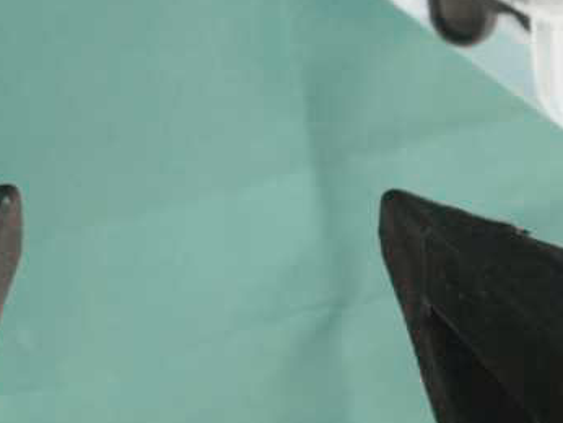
What's the camera depth reading for point (453, 67)? (Unit: millimeters) Leave out the unit.
=> 459
Which sits in front relative to the camera, point (108, 98) or point (305, 363)?
=> point (108, 98)
What's the 3D distance point (303, 342) to point (441, 96)? (Unit: millimeters) Leave out the unit.
=> 133
What's the depth of point (303, 342) in this frame? (Unit: millimeters) Leave out the unit.
=> 499
Depth-wise, point (435, 252) or point (441, 96): which comes first?
=> point (435, 252)
Point (443, 108) — depth? (Unit: millimeters) Leave out the unit.
=> 467
